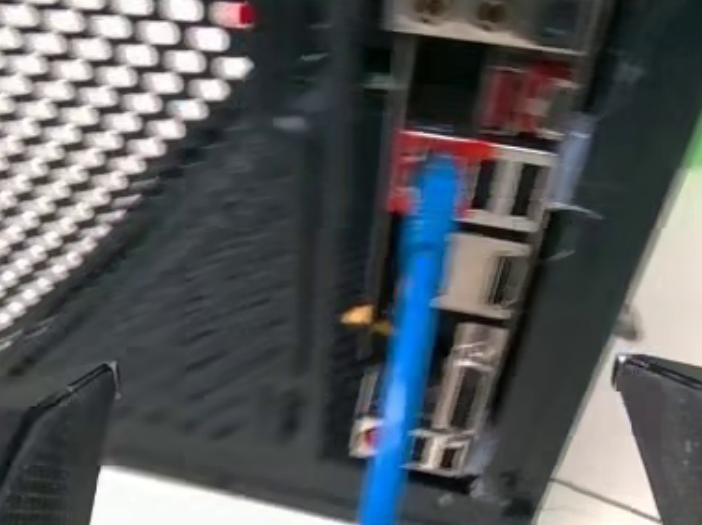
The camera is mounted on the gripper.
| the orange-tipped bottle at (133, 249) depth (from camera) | not in the image |
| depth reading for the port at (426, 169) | 16.1 cm |
